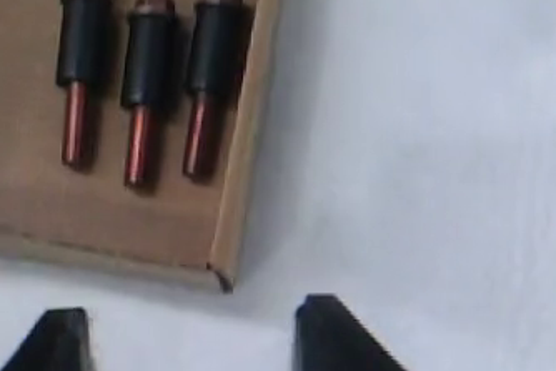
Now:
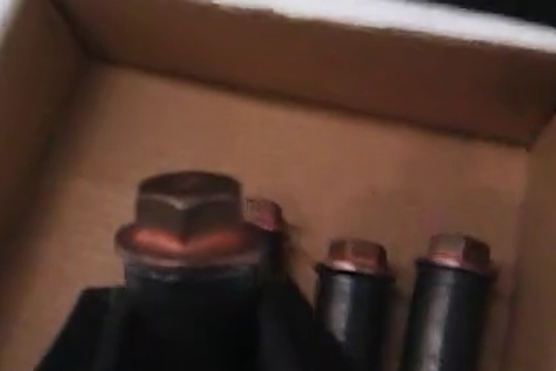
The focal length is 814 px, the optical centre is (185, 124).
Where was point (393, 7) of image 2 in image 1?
out of view
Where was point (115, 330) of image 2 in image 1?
on the gripper
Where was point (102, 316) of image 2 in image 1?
on the gripper
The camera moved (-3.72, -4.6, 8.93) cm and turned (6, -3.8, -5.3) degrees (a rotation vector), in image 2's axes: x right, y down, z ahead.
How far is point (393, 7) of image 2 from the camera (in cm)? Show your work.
Match in image 1: out of view, so can't triangulate
Depth by eye ≈ 28.1 cm
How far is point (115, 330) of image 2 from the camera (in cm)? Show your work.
Match in image 1: it moves with the camera, so can't triangulate
Depth by eye ≈ 10.6 cm
